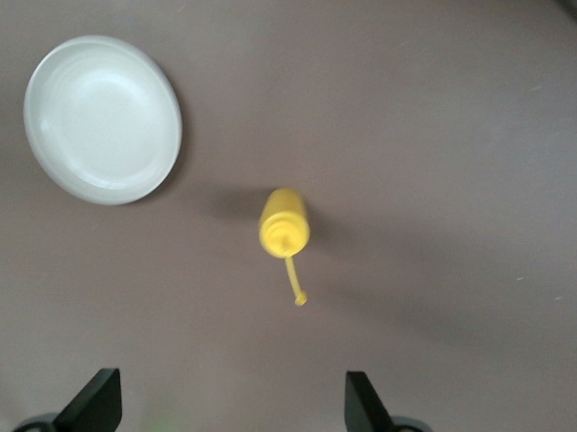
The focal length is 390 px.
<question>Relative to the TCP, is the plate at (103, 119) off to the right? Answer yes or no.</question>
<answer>no</answer>
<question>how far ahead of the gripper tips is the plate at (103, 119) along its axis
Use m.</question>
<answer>0.364</answer>
